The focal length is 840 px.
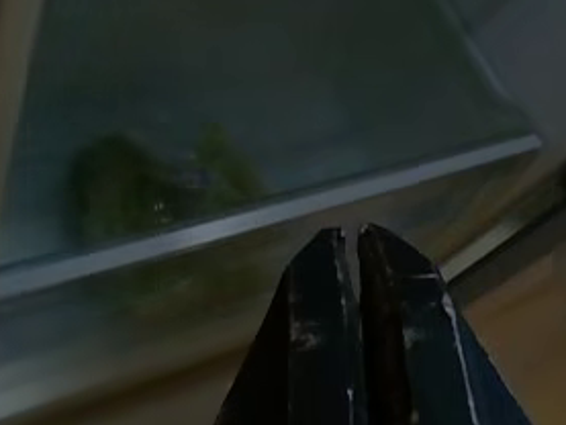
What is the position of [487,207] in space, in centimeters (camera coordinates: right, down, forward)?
(18.5, -0.5, 74.7)

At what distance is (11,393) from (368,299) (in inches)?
24.49

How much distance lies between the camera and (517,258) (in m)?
0.727

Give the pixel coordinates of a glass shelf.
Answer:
[248, 74]

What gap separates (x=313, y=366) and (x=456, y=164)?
0.577 meters

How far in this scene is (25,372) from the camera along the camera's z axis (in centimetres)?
65.6

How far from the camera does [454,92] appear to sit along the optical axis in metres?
0.714

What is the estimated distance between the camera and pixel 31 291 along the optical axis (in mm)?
481

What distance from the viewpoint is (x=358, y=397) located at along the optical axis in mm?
78

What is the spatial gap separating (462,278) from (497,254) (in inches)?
2.30

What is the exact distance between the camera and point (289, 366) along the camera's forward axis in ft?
0.259

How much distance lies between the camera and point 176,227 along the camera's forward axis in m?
0.529

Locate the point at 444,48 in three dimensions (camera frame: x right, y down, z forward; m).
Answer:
(0.141, -0.144, 0.715)

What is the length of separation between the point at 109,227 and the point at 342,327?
0.580 m

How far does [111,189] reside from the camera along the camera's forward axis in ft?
2.189
